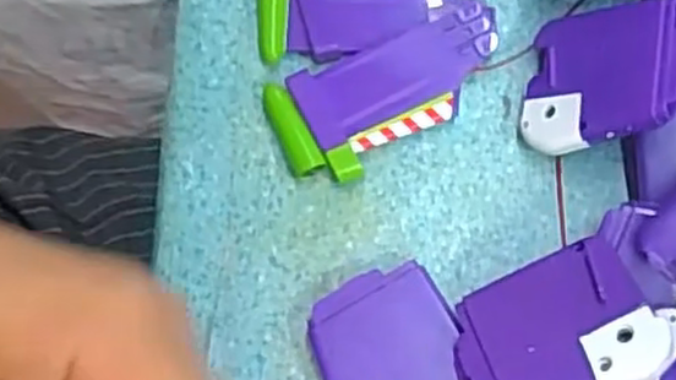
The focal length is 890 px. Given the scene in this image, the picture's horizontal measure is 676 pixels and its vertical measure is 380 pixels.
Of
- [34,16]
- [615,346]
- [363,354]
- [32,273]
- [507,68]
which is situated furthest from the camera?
[34,16]

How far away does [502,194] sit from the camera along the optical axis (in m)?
0.329

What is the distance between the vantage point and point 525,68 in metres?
0.339

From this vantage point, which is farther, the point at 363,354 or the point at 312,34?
the point at 312,34

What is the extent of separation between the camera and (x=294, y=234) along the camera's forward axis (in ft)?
1.075

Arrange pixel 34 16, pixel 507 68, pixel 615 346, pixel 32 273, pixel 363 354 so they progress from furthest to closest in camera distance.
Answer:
1. pixel 34 16
2. pixel 507 68
3. pixel 363 354
4. pixel 615 346
5. pixel 32 273

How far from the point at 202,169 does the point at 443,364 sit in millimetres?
114

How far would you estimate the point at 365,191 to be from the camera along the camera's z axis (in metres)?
0.332

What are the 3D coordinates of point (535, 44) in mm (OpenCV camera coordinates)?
(76, -55, 334)

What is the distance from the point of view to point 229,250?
0.329 meters

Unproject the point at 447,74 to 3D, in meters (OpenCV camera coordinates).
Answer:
(0.041, -0.043, 0.332)

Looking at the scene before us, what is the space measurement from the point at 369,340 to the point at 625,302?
0.283 ft

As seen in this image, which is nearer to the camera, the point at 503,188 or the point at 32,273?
the point at 32,273

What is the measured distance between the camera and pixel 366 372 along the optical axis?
30.2 centimetres

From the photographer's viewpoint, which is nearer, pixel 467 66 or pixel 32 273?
pixel 32 273

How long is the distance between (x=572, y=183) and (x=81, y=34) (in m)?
0.529

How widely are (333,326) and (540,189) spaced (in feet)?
0.303

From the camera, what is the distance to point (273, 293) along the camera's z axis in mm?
323

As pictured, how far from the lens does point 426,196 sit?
1.083 ft

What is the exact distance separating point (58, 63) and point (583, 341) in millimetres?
603

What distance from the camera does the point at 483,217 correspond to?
327 millimetres

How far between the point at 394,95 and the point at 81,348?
6.67 inches

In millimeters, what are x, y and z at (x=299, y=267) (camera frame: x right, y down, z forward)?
(-13, 28, 325)
